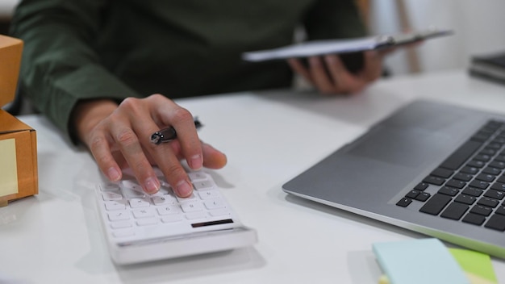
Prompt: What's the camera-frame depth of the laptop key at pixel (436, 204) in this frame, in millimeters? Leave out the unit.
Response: 704

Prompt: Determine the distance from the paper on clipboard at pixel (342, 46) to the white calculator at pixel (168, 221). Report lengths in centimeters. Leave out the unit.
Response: 41.7

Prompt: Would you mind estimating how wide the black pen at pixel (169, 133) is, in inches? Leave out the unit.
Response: 0.4

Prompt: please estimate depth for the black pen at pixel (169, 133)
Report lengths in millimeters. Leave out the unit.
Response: 748

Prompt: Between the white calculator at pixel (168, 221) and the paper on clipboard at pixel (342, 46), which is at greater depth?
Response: paper on clipboard

